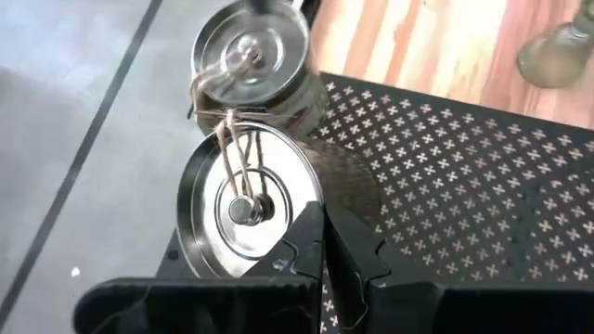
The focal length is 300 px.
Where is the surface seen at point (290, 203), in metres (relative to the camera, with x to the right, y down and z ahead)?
(-0.004, 0.015, 0.133)

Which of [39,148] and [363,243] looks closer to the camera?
[363,243]

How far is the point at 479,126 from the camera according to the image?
0.224 metres

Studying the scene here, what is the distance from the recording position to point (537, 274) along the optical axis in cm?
19.0

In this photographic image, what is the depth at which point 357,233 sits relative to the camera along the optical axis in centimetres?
8.0

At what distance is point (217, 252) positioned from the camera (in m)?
0.153

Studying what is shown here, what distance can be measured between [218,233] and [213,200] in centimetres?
1.7

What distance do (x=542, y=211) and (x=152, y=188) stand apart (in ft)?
4.790

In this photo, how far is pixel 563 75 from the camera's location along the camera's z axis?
0.345 metres

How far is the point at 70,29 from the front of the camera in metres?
1.675

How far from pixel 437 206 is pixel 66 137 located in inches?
76.71

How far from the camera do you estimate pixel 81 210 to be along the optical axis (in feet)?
4.790

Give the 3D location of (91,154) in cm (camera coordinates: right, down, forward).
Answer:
(-106.7, -8.2, 153.0)

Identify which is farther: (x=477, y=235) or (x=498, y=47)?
(x=498, y=47)

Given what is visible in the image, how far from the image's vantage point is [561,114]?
339 millimetres

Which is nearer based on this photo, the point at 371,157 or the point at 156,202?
the point at 371,157

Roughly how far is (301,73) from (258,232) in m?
0.091
